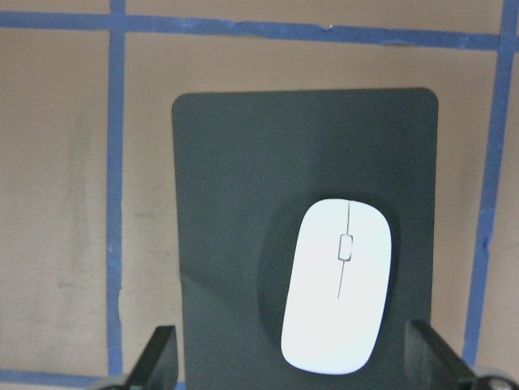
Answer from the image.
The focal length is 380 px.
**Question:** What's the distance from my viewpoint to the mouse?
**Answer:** 25.0cm

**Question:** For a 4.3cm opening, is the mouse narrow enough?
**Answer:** no

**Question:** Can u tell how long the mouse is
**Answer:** 12.0cm

